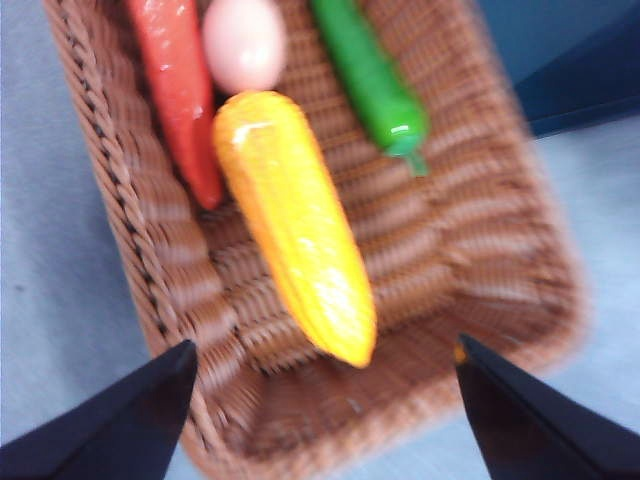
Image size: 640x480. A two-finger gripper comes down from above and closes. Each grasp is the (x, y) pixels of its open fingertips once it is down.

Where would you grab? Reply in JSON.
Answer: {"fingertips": [[235, 257], [352, 210]]}

